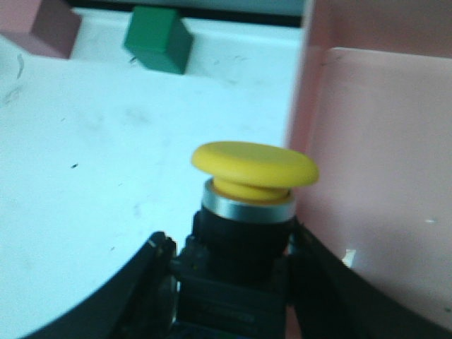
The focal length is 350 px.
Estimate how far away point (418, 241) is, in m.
0.288
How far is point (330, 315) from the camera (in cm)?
6.8
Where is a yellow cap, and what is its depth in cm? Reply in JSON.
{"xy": [256, 172], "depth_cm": 9.1}
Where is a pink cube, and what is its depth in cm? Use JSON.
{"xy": [43, 26], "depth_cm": 38.0}
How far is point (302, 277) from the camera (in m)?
0.082
